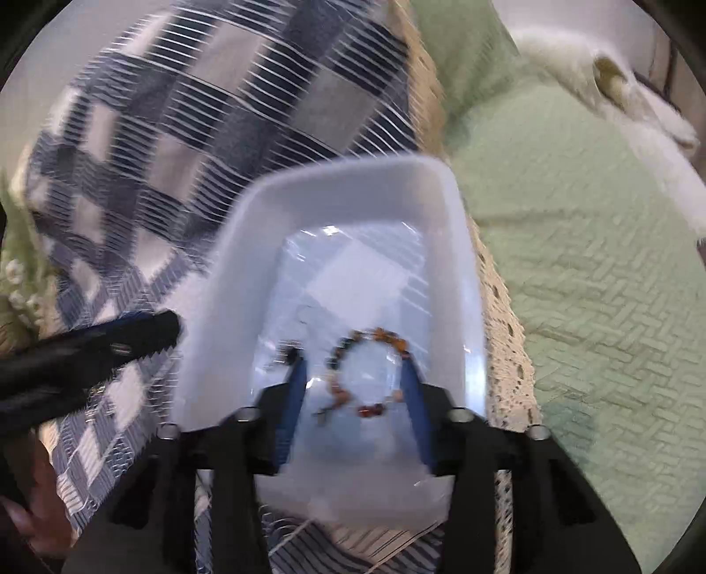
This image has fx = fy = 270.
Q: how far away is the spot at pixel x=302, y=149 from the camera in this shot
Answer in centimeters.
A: 26.1 cm
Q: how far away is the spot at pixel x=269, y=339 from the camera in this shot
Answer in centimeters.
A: 24.1 cm
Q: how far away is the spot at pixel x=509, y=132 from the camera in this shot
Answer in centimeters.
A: 20.2 cm
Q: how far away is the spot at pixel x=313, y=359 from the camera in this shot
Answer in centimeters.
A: 22.5 cm
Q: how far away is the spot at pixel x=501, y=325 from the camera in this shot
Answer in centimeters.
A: 17.1 cm
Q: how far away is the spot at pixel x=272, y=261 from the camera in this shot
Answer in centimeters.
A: 27.9 cm
